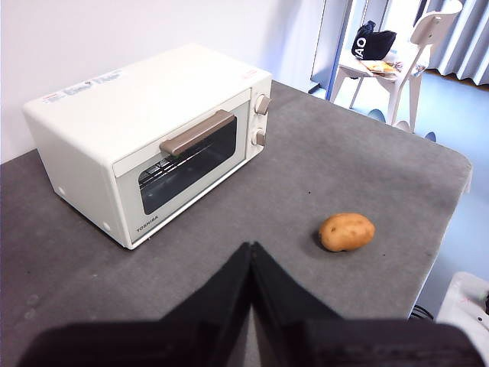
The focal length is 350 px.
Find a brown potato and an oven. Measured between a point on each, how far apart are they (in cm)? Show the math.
Brown potato: at (348, 232), depth ≈ 56.8 cm
Oven: at (152, 138), depth ≈ 47.1 cm
Gap in the image plane ≈ 32.5 cm
Depth gap = 56.8 - 47.1 = 9.7 cm
Distance = √(gap in the image plane² + depth gap²) = √(32.5² + 9.7²) = 33.9 cm
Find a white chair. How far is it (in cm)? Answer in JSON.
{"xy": [431, 29], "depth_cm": 162.8}
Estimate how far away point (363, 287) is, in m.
0.552
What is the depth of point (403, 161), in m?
0.808
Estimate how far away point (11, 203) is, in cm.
63.8
